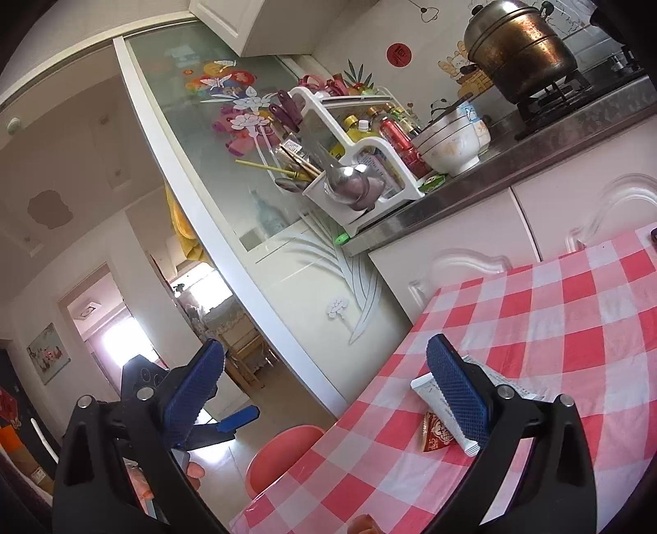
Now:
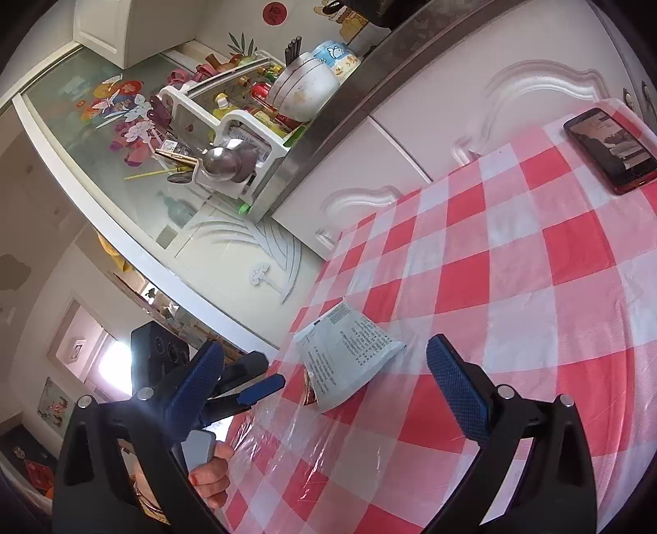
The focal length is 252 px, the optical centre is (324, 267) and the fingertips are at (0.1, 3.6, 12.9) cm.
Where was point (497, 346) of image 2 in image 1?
[614, 394]
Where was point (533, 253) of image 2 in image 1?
[633, 330]
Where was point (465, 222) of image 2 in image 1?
[580, 301]
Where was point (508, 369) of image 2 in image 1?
[621, 408]
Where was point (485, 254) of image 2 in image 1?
[599, 328]
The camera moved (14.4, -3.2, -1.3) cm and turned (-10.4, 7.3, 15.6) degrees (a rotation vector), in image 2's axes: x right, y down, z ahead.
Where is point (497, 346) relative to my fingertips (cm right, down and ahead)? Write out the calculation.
In image 1: (614, 394)
Lens distortion: too large to triangulate
Estimated depth ~ 13.7 cm
Right of the camera ~ 11.9 cm
Down from the camera ~ 5.4 cm
From the fingertips = (right, down, depth) - fingertips = (11.9, 5.4, 13.7) - (0.1, 3.6, 12.9) = (11.8, 1.8, 0.8) cm
If I closed now, would that point be between the fingertips? no
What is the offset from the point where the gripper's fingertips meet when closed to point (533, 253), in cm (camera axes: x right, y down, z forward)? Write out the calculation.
In image 1: (633, 330)
Lens distortion: too large to triangulate
Estimated depth ~ 14.8 cm
Right of the camera ~ 16.5 cm
Down from the camera ~ -1.1 cm
From the fingertips = (right, down, depth) - fingertips = (16.5, -1.1, 14.8) - (0.1, 3.6, 12.9) = (16.4, -4.7, 1.9) cm
If I closed now, would that point be between the fingertips? no
